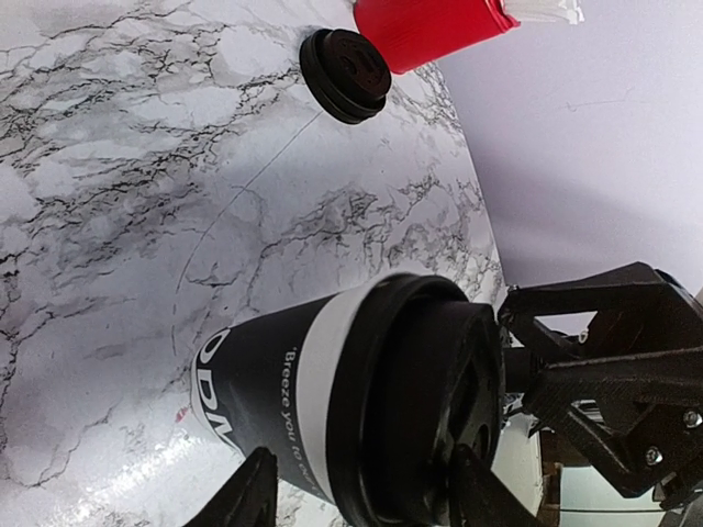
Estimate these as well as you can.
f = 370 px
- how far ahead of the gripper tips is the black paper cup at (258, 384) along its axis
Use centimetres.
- approx. 1.9 cm
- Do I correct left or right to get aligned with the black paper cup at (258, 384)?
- left
